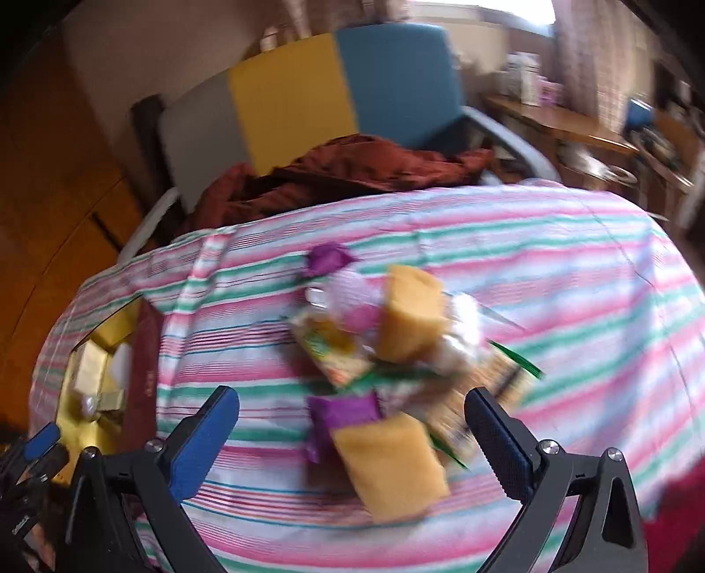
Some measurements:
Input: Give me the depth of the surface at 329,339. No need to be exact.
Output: Approximately 250 millimeters
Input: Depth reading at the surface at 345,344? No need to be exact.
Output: Approximately 245 millimeters
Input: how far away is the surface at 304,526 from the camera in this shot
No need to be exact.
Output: Approximately 165 millimeters
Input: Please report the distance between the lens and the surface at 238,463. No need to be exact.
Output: Approximately 206 millimeters
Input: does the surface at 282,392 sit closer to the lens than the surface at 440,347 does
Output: No
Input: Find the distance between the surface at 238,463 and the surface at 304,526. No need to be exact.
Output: Approximately 85 millimeters
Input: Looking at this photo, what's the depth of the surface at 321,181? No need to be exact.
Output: Approximately 482 millimeters
